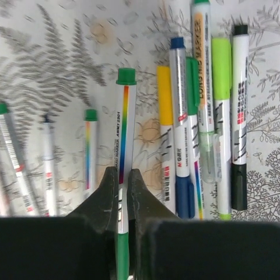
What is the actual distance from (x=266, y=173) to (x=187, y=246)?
0.202 metres

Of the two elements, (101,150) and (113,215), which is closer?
(113,215)

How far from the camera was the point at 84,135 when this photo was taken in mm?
198

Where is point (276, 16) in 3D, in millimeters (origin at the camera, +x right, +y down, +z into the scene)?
(94, -85, 179)

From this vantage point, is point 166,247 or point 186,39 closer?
point 166,247

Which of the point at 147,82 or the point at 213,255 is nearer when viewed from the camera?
the point at 213,255

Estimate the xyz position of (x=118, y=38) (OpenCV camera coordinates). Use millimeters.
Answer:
(-16, -73, 180)

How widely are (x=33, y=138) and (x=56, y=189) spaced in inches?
1.85

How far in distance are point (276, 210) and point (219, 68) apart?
133 millimetres

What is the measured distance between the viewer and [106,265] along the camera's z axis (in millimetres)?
60

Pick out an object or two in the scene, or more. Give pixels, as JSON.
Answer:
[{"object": "pen", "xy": [124, 129]}]

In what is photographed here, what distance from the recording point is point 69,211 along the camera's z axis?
21.4cm

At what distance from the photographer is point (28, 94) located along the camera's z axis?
188mm

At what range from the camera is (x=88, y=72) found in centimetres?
18.5

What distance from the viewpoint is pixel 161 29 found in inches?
7.05

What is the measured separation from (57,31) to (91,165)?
101 millimetres

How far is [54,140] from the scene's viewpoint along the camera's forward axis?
0.649 feet

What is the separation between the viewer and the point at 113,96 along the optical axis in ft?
0.625
